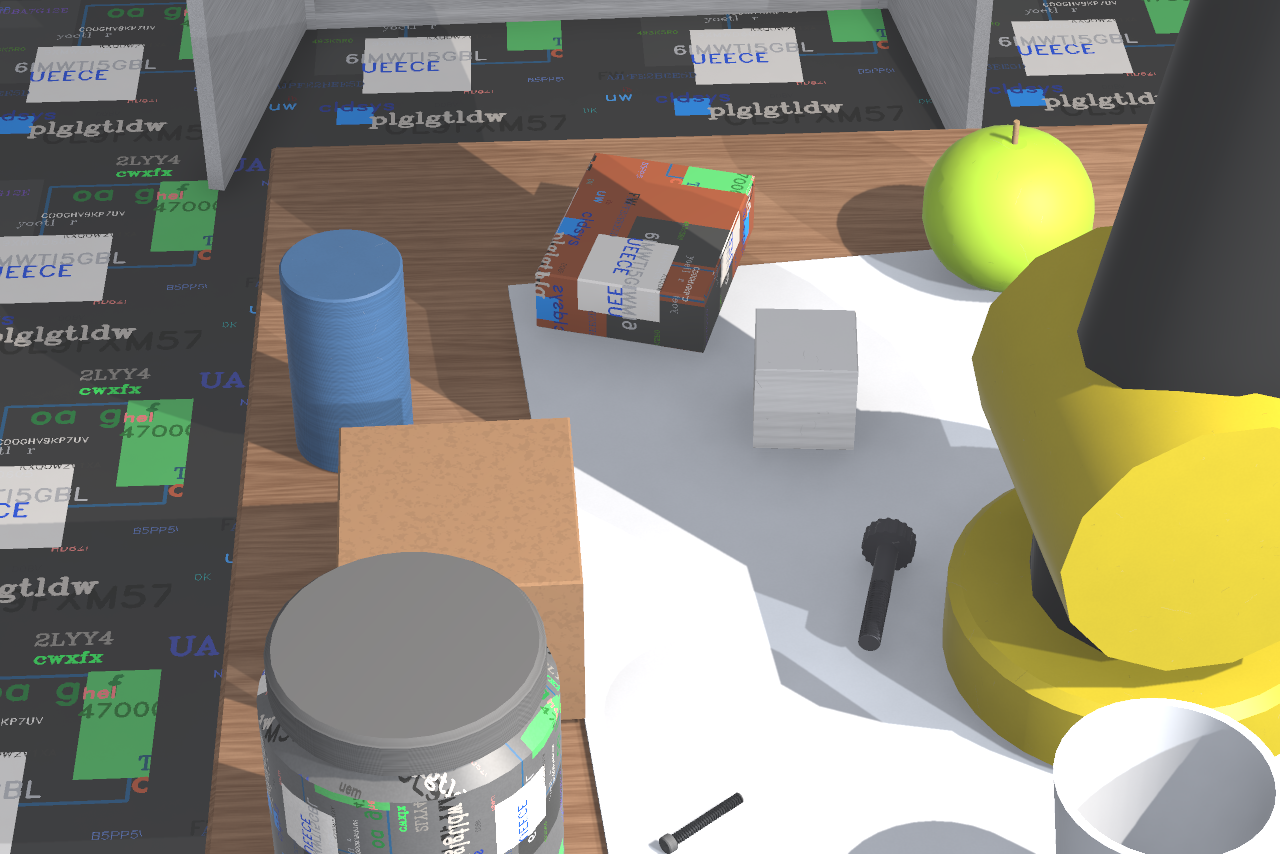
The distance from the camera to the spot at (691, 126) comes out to 8 feet.
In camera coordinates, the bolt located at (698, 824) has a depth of 3 feet.
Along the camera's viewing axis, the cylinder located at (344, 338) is 3 feet out.
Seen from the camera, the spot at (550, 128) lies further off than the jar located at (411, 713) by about 6 feet.
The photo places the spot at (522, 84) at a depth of 8 feet.
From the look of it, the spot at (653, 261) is 4 feet from the camera.
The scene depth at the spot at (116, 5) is 9 feet.
